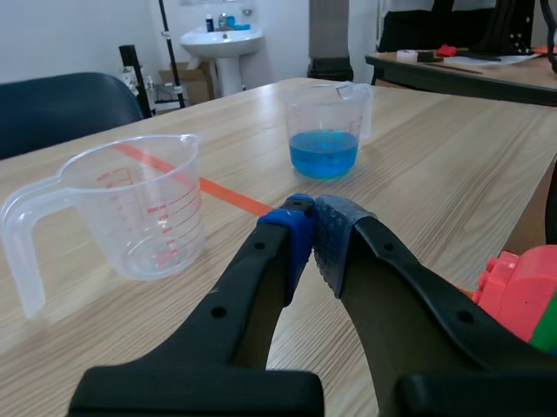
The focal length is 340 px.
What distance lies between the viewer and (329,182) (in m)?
0.38

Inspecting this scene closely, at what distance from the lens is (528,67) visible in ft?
2.66

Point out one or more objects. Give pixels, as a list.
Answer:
- empty beaker [131, 209]

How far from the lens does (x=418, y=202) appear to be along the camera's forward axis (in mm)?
332

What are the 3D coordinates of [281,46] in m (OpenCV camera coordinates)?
(0.000, -1.267, 2.558)

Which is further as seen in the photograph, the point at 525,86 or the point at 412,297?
the point at 525,86

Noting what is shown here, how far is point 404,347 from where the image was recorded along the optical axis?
0.08 m

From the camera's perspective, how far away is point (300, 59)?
2.55 metres

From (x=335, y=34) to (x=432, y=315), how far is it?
8.007 feet

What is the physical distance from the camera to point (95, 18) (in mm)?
1944

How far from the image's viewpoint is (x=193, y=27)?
242.3cm

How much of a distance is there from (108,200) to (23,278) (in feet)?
0.26

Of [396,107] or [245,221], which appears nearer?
[245,221]

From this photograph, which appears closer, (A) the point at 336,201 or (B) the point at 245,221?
(A) the point at 336,201

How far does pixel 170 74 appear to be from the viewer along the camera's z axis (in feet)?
7.60

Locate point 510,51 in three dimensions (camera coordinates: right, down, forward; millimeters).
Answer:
(691, -494, 1022)

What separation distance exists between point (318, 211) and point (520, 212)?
275mm

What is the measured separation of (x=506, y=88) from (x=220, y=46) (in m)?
2.07
